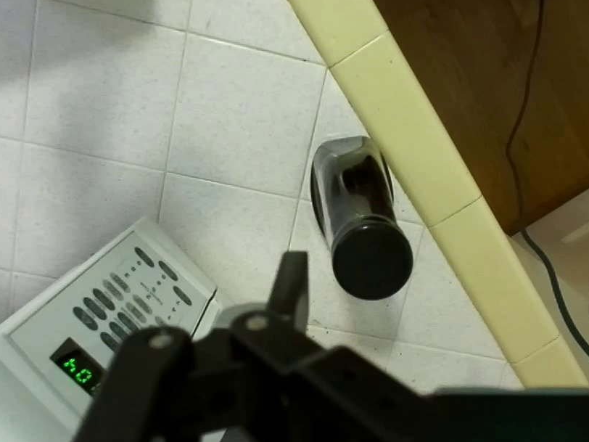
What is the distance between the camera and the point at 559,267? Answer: roughly 1.115 meters
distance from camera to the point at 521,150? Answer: roughly 1.263 meters
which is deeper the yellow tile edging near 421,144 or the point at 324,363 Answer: the yellow tile edging near 421,144
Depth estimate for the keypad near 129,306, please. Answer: roughly 0.318 meters
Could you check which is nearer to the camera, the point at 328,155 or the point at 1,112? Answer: the point at 328,155
